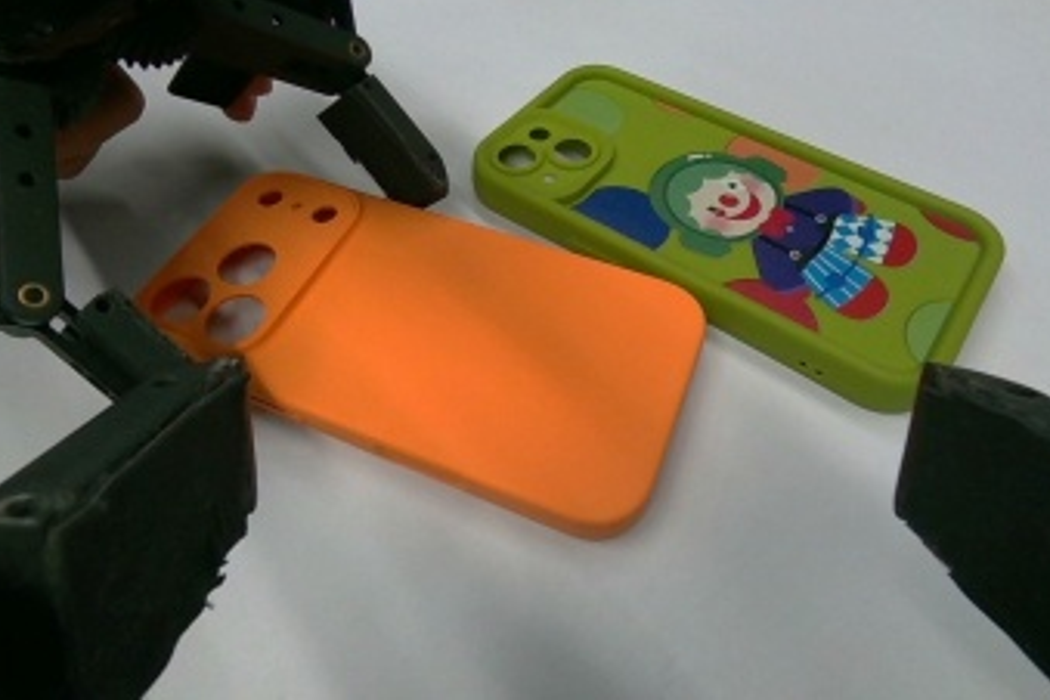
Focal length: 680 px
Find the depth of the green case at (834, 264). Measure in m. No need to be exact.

0.19 m

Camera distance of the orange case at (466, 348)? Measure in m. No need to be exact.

0.18 m

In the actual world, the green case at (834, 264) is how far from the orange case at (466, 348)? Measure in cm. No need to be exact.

11 cm

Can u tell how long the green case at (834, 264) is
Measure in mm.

149 mm

